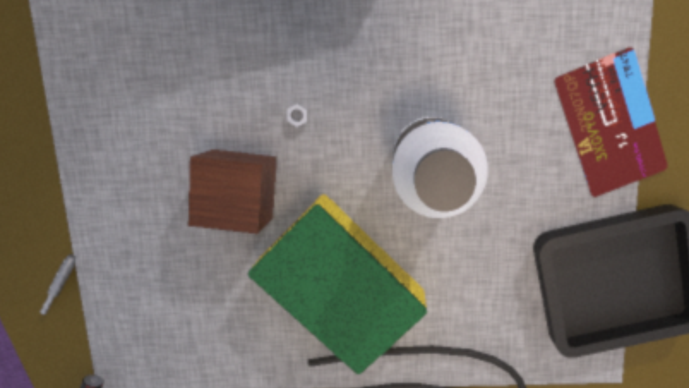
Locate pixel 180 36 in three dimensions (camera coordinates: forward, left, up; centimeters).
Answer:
(36.3, 10.4, 10.0)

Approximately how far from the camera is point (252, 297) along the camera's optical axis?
392 mm

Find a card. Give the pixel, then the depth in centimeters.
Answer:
(611, 122), 34.4 centimeters

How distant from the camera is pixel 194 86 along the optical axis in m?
0.37

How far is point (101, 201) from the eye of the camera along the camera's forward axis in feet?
1.28

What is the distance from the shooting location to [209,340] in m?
0.40

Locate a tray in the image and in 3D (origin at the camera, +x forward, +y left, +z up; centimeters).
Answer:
(623,280), at (36.1, -19.7, -6.1)

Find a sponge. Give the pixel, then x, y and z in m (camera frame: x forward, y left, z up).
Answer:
(340, 285), at (0.343, 0.002, -0.059)

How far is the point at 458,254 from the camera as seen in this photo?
14.64 inches

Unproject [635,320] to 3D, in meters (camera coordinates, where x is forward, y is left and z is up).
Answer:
(0.365, -0.210, -0.091)

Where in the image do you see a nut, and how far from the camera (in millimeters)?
[292, 110], 358 millimeters

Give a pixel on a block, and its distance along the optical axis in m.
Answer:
(232, 191), 0.334 m

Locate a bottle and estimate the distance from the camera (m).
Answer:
(437, 169), 0.256 m

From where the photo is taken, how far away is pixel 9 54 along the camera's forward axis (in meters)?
0.38

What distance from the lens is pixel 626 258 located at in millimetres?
357

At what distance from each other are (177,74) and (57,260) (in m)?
0.16

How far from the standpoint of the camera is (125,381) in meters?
0.41
